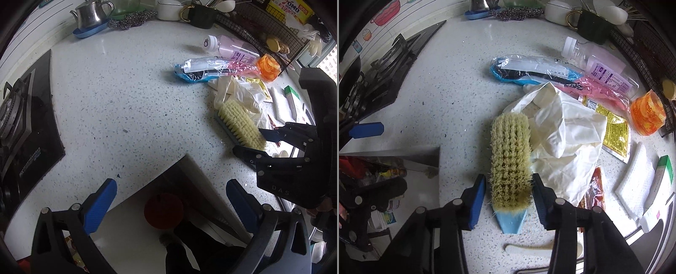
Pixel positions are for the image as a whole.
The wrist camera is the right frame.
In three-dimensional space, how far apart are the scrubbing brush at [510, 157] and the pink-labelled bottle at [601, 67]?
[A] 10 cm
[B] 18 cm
[B]

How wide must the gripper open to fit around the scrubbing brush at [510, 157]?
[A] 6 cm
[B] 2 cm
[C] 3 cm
[C]

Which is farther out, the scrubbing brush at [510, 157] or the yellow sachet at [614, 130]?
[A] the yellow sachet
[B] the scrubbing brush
[A]

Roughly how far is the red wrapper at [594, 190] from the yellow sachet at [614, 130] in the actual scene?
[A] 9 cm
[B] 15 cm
[A]

